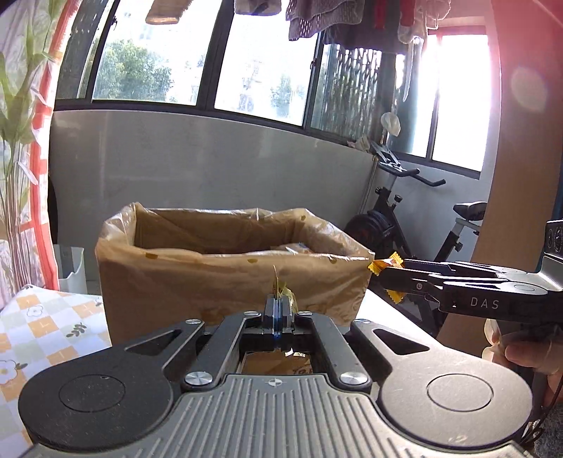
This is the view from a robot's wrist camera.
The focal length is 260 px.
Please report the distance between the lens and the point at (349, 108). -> 1.931 m
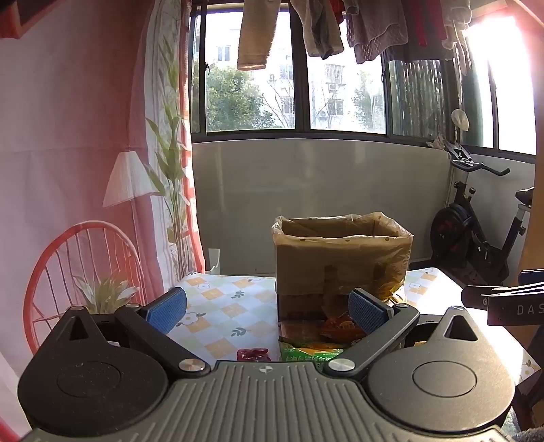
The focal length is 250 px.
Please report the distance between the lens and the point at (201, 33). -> 1.466 m
